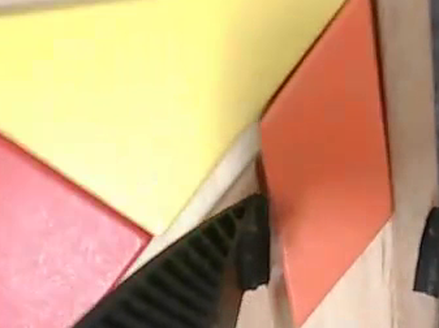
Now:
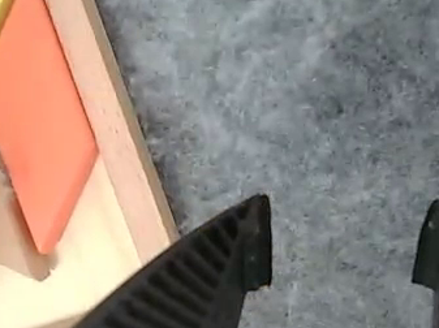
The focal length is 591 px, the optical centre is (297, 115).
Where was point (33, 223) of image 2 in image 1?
[282, 291]
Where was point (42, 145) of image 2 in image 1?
[317, 210]
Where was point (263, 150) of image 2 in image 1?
out of view
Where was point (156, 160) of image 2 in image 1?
out of view
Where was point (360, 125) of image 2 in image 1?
out of view
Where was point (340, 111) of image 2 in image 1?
out of view
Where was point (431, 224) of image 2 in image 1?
on the gripper
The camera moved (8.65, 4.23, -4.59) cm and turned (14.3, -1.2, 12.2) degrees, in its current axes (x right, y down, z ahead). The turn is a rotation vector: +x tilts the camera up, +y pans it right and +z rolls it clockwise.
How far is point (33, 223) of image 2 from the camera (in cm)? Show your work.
Same point in image 1: (282, 291)
Lens distortion: small
With the camera's turn undone = (282, 291) rotated by (-14.3, 1.2, -12.2) degrees = (352, 465)
Shift in x = 352 − 33 = 319 px
Pixels from centre = 352 − 297 = 55 px
Depth = (focal length × move right − pixels from centre × move ahead) ÷ shift = (591 × 8.65 − 55 × (-4.59)) ÷ 319 = (5112.15 − (-252.45)) ÷ 319 = 5364.6 ÷ 319 = 16.8 cm
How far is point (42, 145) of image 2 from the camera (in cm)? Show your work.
Same point in image 1: (317, 210)
Lens distortion: small
With the camera's turn undone = (317, 210) rotated by (-14.3, 1.2, -12.2) degrees = (369, 362)
Shift in x = 369 − 42 = 327 px
Pixels from centre = 369 − 297 = 72 px
Depth = (focal length × move right − pixels from centre × move ahead) ÷ shift = (591 × 8.65 − 72 × (-4.59)) ÷ 327 = (5112.15 − (-330.48)) ÷ 327 = 5442.63 ÷ 327 = 16.6 cm
